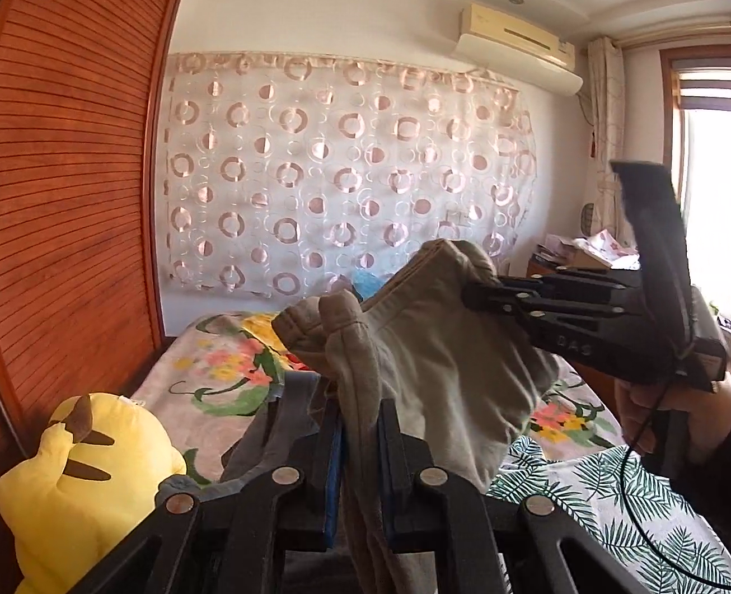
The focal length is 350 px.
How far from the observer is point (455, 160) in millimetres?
1959

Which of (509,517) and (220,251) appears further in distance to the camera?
(220,251)

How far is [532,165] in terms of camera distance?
6.576ft

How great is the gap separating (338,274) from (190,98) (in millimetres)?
1456

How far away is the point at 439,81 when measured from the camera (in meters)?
1.791

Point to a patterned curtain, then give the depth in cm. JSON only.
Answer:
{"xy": [341, 184], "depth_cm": 194.6}

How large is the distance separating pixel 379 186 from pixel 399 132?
35.0cm

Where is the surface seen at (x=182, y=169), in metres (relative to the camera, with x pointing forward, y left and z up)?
(1.771, 1.085, 0.786)

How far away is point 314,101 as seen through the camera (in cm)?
176.0

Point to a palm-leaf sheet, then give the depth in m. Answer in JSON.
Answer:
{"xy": [621, 510], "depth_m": 0.302}

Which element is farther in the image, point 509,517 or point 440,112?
point 440,112

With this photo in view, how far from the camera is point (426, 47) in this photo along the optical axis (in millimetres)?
1710

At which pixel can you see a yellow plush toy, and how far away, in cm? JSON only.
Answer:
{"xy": [84, 482], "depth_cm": 31.3}

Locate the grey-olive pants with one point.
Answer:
(436,375)

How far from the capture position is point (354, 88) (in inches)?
69.34

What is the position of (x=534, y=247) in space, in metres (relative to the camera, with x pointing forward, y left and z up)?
(2.187, -1.169, 0.362)

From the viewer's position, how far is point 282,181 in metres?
1.893

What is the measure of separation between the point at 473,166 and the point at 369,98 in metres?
0.747

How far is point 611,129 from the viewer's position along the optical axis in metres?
1.616

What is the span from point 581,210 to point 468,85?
3.917ft
